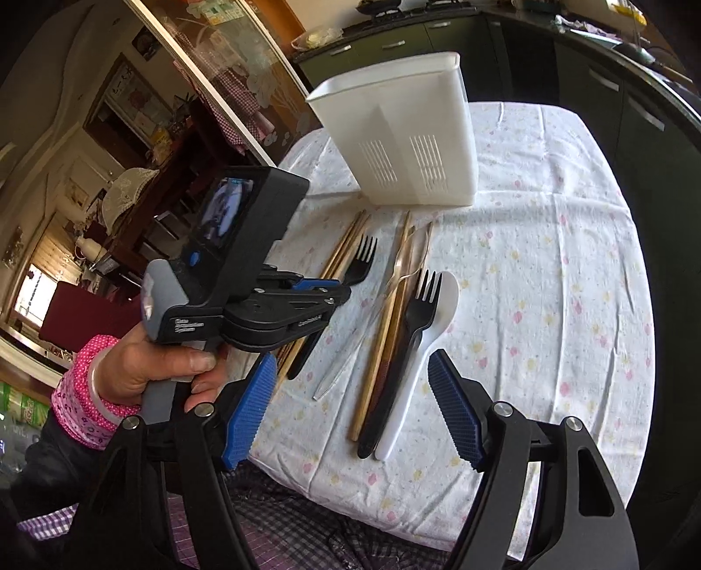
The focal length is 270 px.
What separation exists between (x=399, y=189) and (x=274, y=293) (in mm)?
196

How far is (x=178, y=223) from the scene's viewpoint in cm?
259.5

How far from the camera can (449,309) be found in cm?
23.9

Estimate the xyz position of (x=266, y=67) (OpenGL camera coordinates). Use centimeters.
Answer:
(-48.0, 130.8, -113.9)

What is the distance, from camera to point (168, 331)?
0.415 ft

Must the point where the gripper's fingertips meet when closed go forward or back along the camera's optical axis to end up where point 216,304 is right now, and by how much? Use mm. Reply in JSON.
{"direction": "forward", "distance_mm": 23}

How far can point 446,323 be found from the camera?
23.4cm

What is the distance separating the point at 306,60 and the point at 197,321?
1.941 metres

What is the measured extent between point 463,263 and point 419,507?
23.1 cm

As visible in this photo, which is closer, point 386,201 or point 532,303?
point 532,303

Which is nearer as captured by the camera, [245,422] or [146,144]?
[245,422]

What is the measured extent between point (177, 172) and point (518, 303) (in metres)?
2.175

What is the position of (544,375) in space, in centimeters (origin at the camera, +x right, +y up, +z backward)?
(16.2, -7.1, -17.1)

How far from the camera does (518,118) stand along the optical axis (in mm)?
316

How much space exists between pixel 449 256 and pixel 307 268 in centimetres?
17.4

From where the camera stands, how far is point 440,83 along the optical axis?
164 millimetres

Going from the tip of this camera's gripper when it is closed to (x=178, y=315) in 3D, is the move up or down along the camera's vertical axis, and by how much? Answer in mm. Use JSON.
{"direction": "up", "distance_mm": 22}

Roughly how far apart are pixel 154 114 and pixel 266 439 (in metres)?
3.776

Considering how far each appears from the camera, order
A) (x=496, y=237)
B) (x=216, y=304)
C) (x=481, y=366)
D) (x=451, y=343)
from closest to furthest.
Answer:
(x=216, y=304), (x=481, y=366), (x=451, y=343), (x=496, y=237)

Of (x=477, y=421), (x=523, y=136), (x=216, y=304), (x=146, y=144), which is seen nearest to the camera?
(x=477, y=421)

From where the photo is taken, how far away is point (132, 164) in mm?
2756

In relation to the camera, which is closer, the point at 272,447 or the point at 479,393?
the point at 479,393

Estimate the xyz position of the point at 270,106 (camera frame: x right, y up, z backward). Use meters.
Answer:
(-0.427, 1.012, -1.200)

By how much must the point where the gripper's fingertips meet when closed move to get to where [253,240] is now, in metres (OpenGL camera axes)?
(-0.061, 0.067, -0.033)

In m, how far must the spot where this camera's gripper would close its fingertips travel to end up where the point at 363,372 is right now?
0.125

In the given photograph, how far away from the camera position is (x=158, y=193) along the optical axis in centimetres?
143.5

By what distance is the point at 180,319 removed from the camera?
0.132 metres
